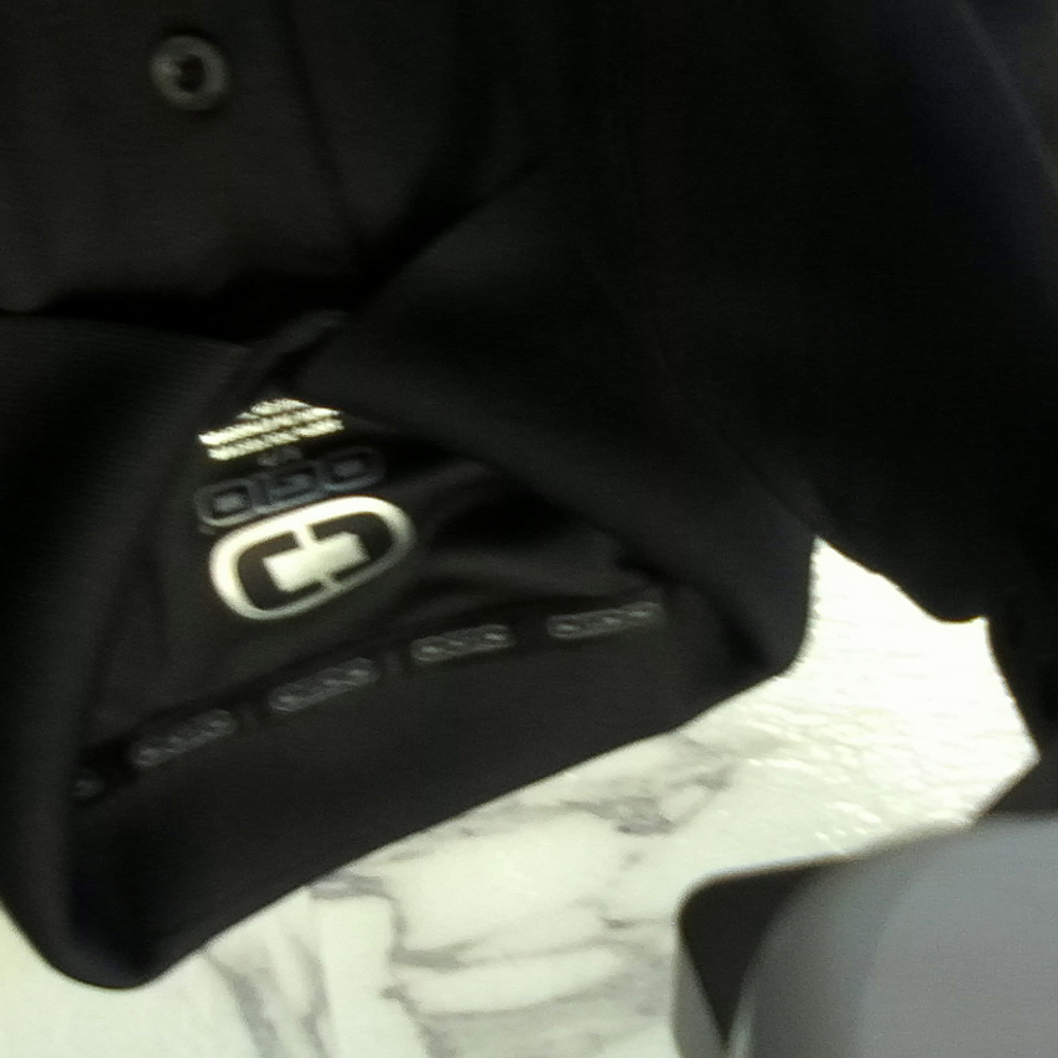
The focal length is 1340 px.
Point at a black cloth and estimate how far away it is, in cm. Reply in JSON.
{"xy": [117, 473], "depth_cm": 23.4}
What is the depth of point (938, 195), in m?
0.14
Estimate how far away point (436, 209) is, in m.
0.23
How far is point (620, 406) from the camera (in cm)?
24.0
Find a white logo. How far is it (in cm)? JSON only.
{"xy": [290, 561], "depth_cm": 26.4}
